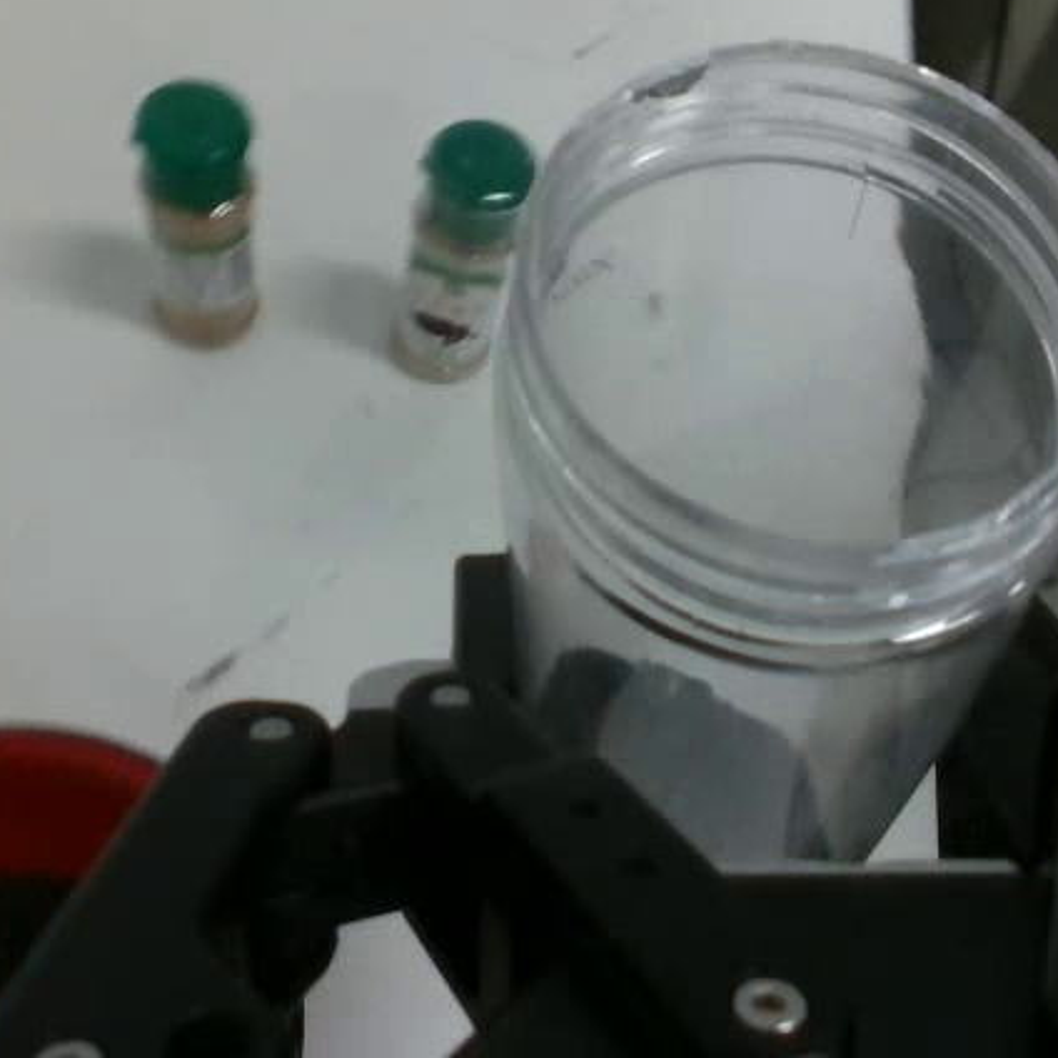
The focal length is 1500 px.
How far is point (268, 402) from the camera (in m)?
0.537
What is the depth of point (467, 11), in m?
0.652
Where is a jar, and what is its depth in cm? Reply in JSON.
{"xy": [193, 123], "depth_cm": 46.7}
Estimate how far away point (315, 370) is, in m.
0.547
